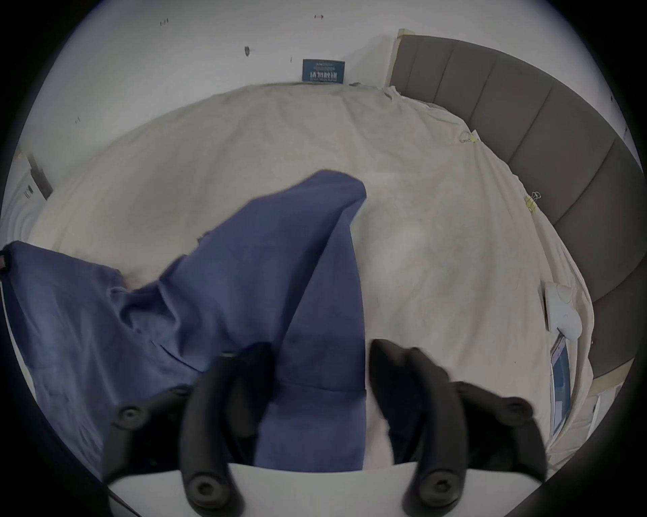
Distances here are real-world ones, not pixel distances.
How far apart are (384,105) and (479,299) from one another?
1.505ft

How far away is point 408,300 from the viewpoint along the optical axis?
0.13m

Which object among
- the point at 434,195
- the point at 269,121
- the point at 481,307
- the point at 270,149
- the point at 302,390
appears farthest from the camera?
the point at 269,121

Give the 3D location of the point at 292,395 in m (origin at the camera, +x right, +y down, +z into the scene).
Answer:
(-0.019, 0.085, 0.098)

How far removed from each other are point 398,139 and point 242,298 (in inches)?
11.53

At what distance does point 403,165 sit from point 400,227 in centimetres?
10.5

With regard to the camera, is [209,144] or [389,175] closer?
[389,175]

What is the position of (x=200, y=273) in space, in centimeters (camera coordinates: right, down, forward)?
(-9.0, 1.1, 12.2)

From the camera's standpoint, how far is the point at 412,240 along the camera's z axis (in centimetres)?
15.2

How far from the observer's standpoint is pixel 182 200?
16.1 cm

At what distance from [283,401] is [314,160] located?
223 mm

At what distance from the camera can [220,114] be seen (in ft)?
0.96

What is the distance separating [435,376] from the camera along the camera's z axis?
0.06 m

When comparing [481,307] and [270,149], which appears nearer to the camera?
[481,307]

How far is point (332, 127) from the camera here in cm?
24.5

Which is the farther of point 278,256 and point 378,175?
point 378,175

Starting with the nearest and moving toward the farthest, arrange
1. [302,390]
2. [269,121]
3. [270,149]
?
[302,390], [270,149], [269,121]

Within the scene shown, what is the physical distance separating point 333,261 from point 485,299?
0.470ft

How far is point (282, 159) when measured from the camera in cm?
19.6

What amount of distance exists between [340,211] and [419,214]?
0.254ft

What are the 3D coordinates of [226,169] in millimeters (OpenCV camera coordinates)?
(-111, -102, 185)

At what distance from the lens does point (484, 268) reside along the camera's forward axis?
14.4 cm

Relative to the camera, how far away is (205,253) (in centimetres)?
12.8
